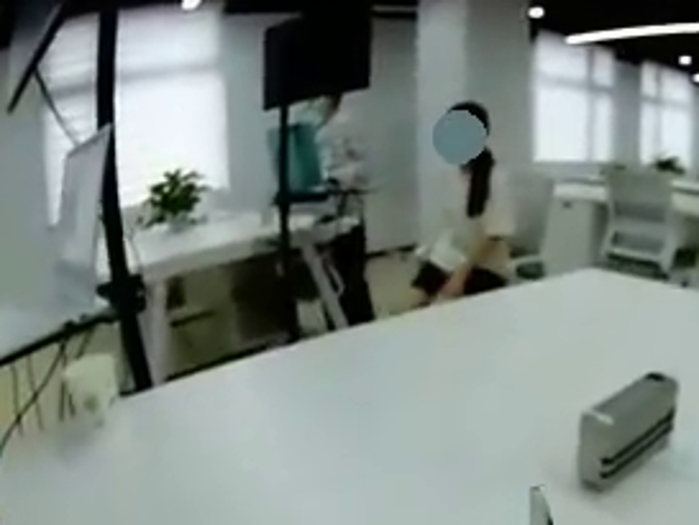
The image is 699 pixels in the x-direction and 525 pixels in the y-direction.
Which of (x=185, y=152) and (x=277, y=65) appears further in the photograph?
(x=185, y=152)

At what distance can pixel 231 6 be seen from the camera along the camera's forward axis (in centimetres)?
409.0

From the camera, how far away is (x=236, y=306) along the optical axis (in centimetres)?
273.1

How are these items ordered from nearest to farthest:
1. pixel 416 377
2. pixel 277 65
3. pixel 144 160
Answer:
pixel 416 377, pixel 277 65, pixel 144 160

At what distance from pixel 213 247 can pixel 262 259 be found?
519 millimetres

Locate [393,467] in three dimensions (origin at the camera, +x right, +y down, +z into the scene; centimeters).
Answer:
(3.3, 17.8, 45.4)

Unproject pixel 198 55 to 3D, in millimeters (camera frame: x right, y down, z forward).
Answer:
(-1317, -1658, 4070)

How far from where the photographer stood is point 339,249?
8.294 feet

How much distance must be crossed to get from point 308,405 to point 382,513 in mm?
222

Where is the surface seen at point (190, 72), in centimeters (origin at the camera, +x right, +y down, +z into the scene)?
(-135.9, -151.2, 407.6)

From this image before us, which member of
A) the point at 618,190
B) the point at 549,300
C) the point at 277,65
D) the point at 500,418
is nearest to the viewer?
the point at 500,418

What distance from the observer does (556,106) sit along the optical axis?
16.285ft

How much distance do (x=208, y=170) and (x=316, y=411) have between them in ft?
12.905

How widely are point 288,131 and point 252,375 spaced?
125.0cm

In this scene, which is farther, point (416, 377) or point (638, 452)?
point (416, 377)

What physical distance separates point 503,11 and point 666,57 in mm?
2197

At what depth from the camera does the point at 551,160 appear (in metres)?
5.004

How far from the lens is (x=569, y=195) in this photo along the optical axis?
9.634ft

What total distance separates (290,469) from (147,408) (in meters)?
0.277

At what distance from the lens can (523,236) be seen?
89.57 inches

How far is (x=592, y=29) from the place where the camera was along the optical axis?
4.660 m

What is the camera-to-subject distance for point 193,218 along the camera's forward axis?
3163 millimetres

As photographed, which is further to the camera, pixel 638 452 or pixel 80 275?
pixel 80 275
